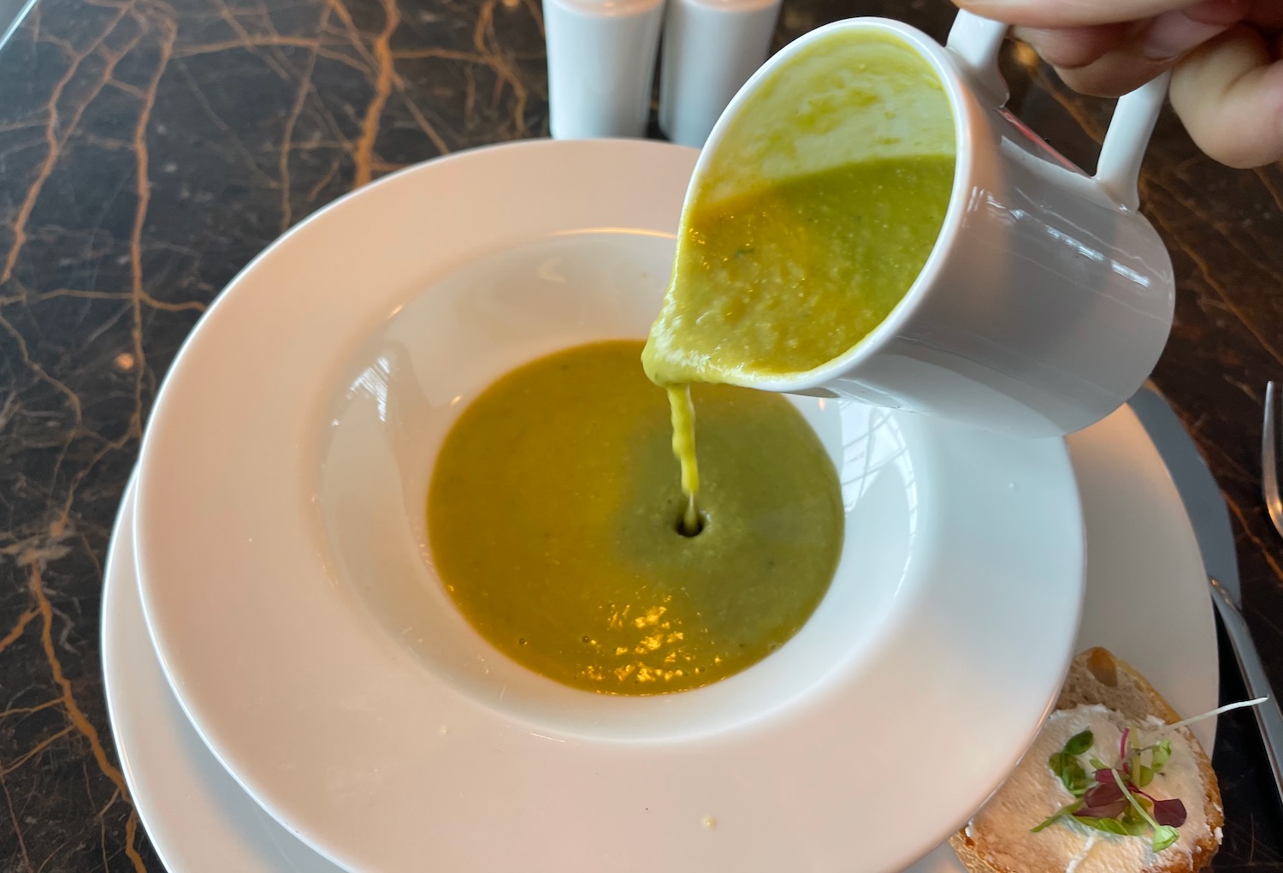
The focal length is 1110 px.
The microgreen garnish has a width of 0.03 meters.
From the image, the width of the jug handle is estimated at 0.02 meters.
From the look of it, the jug handle is 0.21 meters from the camera.
A straight line from the microgreen garnish at (1124,782) to the jug handle at (1121,127) would be 0.14 meters long.
The physical length of the microgreen garnish comes to roughly 0.06 meters.
